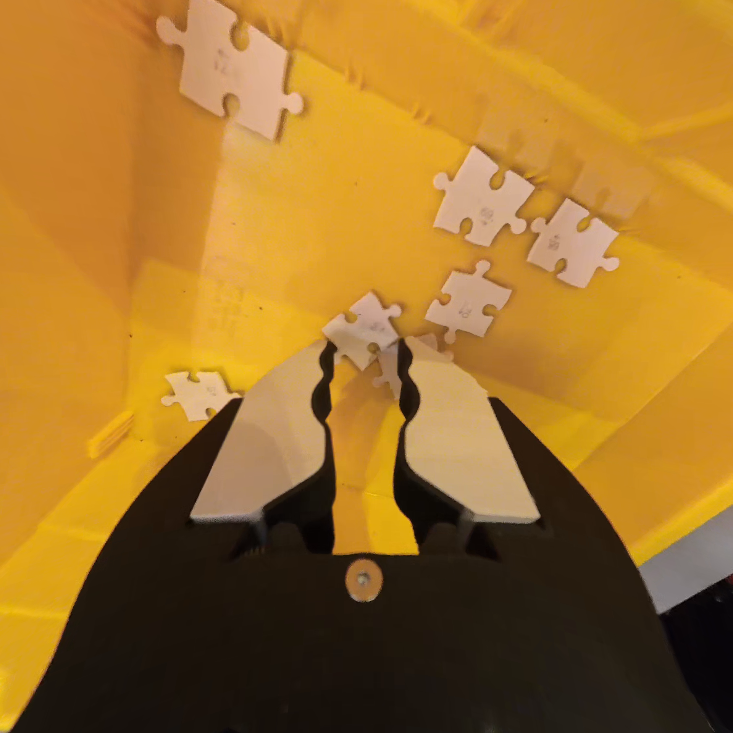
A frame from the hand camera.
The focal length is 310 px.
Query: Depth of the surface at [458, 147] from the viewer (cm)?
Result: It's 11 cm away.
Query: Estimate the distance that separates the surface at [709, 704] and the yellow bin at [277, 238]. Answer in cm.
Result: 124 cm
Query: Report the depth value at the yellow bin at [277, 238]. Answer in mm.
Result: Looks like 120 mm.
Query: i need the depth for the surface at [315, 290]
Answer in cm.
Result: I'd estimate 13 cm.
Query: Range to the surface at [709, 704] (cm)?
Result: Close to 67 cm.
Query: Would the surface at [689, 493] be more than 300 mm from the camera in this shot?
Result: No
